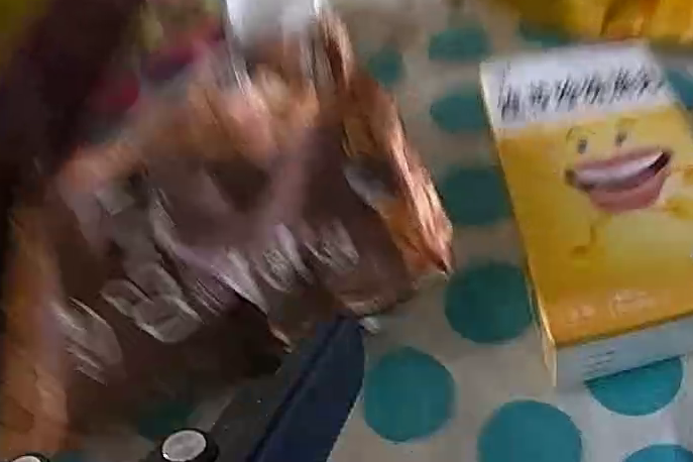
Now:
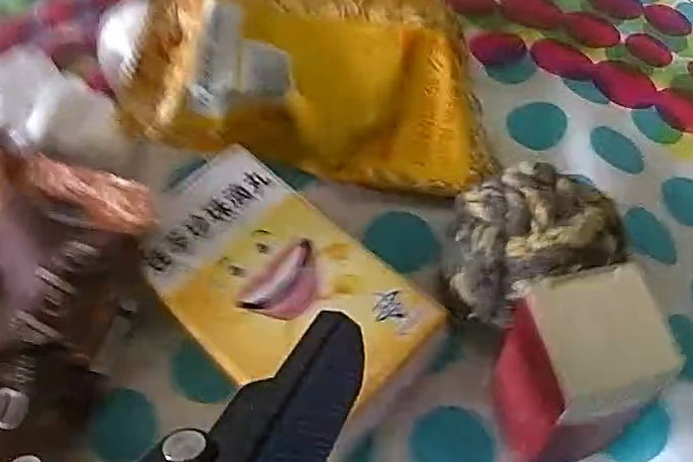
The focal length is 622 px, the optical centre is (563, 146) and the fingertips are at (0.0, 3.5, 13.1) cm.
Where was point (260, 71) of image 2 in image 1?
out of view
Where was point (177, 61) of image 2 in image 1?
out of view
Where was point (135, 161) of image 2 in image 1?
[409, 7]
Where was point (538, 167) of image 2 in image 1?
out of view
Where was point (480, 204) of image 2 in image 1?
out of view
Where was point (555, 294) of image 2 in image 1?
out of view
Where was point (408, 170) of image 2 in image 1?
[673, 25]
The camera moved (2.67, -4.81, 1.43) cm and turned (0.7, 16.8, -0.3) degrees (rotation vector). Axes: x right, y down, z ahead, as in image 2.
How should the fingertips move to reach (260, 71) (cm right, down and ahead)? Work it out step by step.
In image 1: out of view, so can't triangulate
Depth by eye ≈ 17.9 cm
Right of the camera ≈ -9.6 cm
Down from the camera ≈ -2.4 cm
Offset = (right, down, depth) - fingertips = (-9.6, -2.4, 17.9) - (0.0, 3.5, 13.1) = (-9.6, -5.9, 4.8) cm
Between the fingers? no
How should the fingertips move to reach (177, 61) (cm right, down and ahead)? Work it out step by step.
In image 1: out of view, so can't triangulate
Depth by eye ≈ 16.5 cm
Right of the camera ≈ -12.0 cm
Down from the camera ≈ -2.7 cm
Offset = (right, down, depth) - fingertips = (-12.0, -2.7, 16.5) - (0.0, 3.5, 13.1) = (-12.0, -6.2, 3.4) cm
Between the fingers? no
